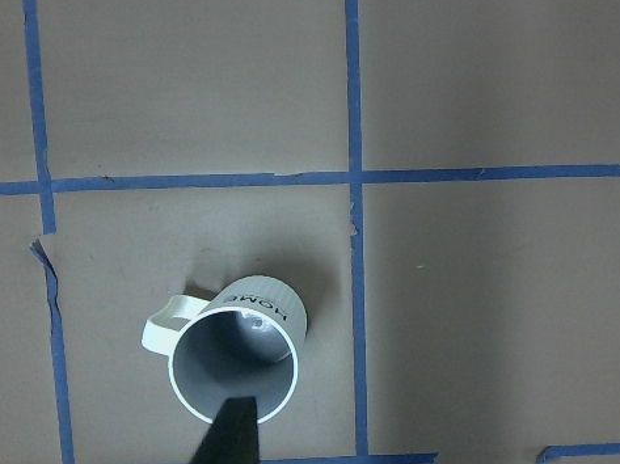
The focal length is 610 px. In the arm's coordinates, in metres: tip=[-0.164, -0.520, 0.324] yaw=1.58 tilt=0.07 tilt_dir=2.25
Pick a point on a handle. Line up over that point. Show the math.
Handle: at (159, 337)
Where the gripper would land: (389, 237)
Gap right in the image ~ -0.162 m
Gap up in the image ~ -0.055 m
Image right, in the arm's axes = (cos(yaw), sin(yaw)) = (cos(1.58), sin(1.58)) = (-0.009, 1.000)
Image up, in the arm's axes = (-sin(yaw), cos(yaw)) = (-1.000, -0.009)
Move = gap right * image right + gap up * image up = -0.162 * (-0.009, 1.000) + (-0.055) * (-1.000, -0.009) = (0.056, -0.162) m
Target = tip + move = (-0.164, -0.520) + (0.056, -0.162) = (-0.108, -0.682) m
Distance to move = sqrt(0.056**2 + (-0.162)**2) = 0.171 m
Already lined up (within 0.02 m)? 0.171 >= 0.02, so no
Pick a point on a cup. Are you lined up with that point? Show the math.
Cup: at (235, 344)
Where the gripper would land: (389, 237)
Gap right in the image ~ -0.127 m
Gap up in the image ~ -0.084 m
Image right, in the arm's axes = (cos(yaw), sin(yaw)) = (cos(1.58), sin(1.58)) = (-0.009, 1.000)
Image up, in the arm's axes = (-sin(yaw), cos(yaw)) = (-1.000, -0.009)
Move = gap right * image right + gap up * image up = -0.127 * (-0.009, 1.000) + (-0.084) * (-1.000, -0.009) = (0.085, -0.126) m
Target = tip + move = (-0.164, -0.520) + (0.085, -0.126) = (-0.079, -0.646) m
Distance to move = sqrt(0.085**2 + (-0.126)**2) = 0.152 m
Lined up (within 0.02 m)? 0.152 >= 0.02, so no
